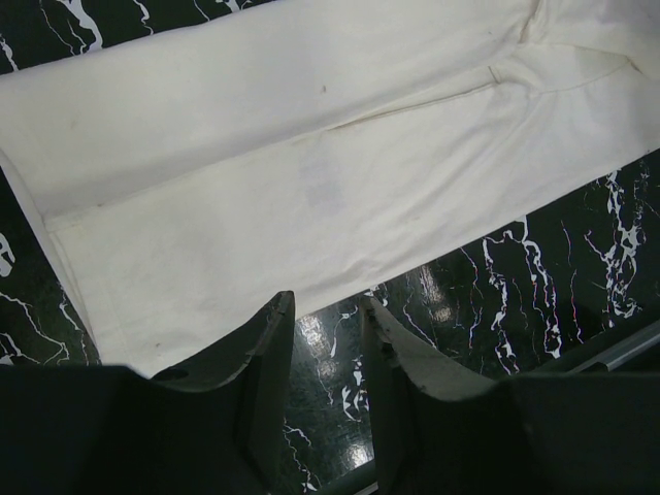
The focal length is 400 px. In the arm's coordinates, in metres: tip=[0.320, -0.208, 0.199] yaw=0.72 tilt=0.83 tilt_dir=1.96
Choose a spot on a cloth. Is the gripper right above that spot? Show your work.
Cloth: at (312, 149)
Where the gripper would land: (253, 254)
Offset right in the image ≈ 0.048 m
Offset up in the image ≈ 0.085 m
Image right, in the arm's axes = (cos(yaw), sin(yaw)) = (cos(0.72), sin(0.72)) = (0.752, 0.659)
Image up, in the arm's axes = (-sin(yaw), cos(yaw)) = (-0.659, 0.752)
Move = offset right × image right + offset up × image up = 0.048 × (0.752, 0.659) + 0.085 × (-0.659, 0.752) = (-0.020, 0.096) m
New position = tip + move = (0.320, -0.208) + (-0.020, 0.096) = (0.300, -0.112) m
Distance to move = √((-0.020)² + 0.096²) = 0.098 m
Lined up (within 0.02 m)? 0.098 ≥ 0.02, so no
